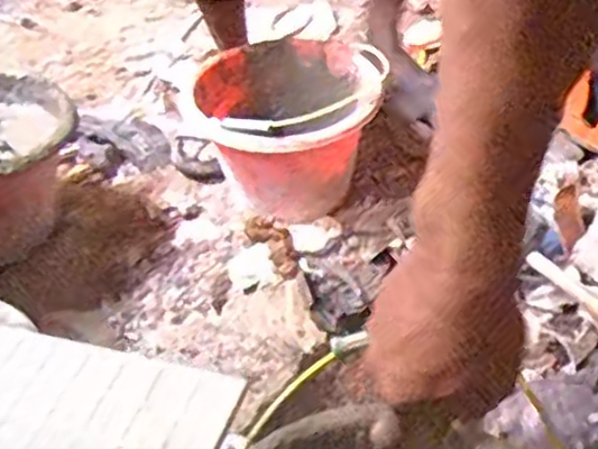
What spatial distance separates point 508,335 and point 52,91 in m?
0.898

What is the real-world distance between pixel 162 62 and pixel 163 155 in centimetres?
30.0

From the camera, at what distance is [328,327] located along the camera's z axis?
3.015 feet

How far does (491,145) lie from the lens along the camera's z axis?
38.7 centimetres

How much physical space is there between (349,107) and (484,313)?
69.8cm

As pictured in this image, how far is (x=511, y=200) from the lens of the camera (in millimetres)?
403

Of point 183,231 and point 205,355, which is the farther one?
point 183,231

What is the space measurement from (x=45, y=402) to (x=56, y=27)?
1.381m

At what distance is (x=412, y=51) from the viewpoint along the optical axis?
162.8 cm

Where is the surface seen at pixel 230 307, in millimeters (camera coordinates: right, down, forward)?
(-82, 99, 992)

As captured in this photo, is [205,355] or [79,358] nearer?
[79,358]

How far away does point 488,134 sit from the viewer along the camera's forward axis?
385 mm

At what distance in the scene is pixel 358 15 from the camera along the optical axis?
175.2 centimetres

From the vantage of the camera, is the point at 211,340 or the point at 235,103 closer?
the point at 211,340

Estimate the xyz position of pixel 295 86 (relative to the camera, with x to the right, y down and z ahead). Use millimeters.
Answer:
(-4, -220, 1263)

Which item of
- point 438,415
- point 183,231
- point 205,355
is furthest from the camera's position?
point 183,231

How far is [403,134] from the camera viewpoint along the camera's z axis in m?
1.308

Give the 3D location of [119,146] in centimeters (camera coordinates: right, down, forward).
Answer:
(-30.4, -13.5, 137.6)

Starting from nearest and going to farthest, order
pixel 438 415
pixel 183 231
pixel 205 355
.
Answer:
pixel 438 415 → pixel 205 355 → pixel 183 231

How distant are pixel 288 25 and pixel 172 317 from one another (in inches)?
33.30

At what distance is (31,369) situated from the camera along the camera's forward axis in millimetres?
482

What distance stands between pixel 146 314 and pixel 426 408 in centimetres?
72.5

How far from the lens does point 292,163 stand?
1.158 metres
